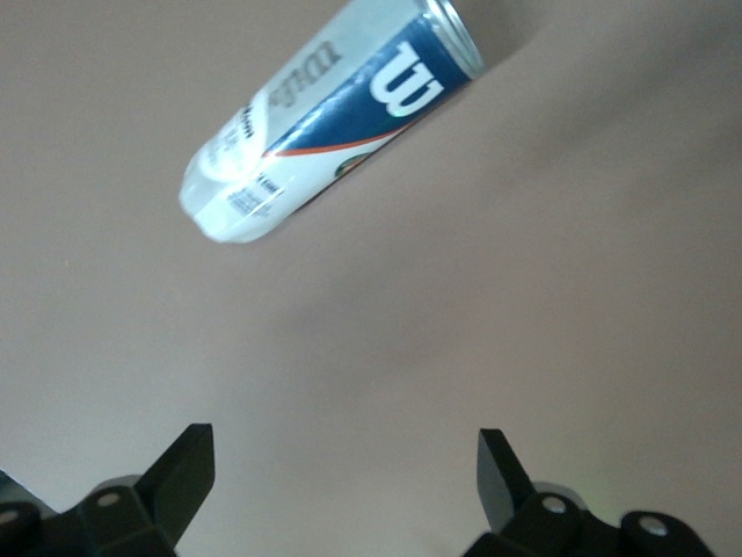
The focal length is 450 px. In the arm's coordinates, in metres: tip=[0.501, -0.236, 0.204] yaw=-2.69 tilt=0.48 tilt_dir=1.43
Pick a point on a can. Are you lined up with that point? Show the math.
Can: at (387, 60)
Going straight down, the gripper lands at: (436, 240)
Error right in the picture ~ -0.018 m
Error up in the picture ~ 0.126 m
Picture right, in the arm's axes = (cos(yaw), sin(yaw)) = (cos(-2.69), sin(-2.69)) = (-0.900, -0.436)
Picture up, in the arm's axes = (-sin(yaw), cos(yaw)) = (0.436, -0.900)
Move = error right * picture right + error up * picture up = -0.018 * (-0.900, -0.436) + 0.126 * (0.436, -0.900) = (0.071, -0.106) m
Goal = tip + move = (0.501, -0.236) + (0.071, -0.106) = (0.572, -0.342) m
Distance to move = sqrt(0.071**2 + (-0.106)**2) = 0.128 m
Lined up (within 0.02 m)? 0.128 >= 0.02, so no
